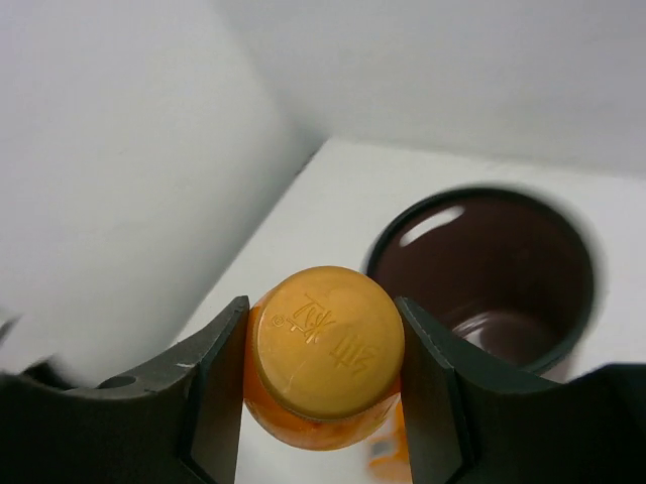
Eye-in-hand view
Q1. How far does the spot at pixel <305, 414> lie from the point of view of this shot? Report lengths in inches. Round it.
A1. Estimated at 4 inches.

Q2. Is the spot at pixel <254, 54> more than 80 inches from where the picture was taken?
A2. no

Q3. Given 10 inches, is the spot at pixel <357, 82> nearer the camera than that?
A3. no

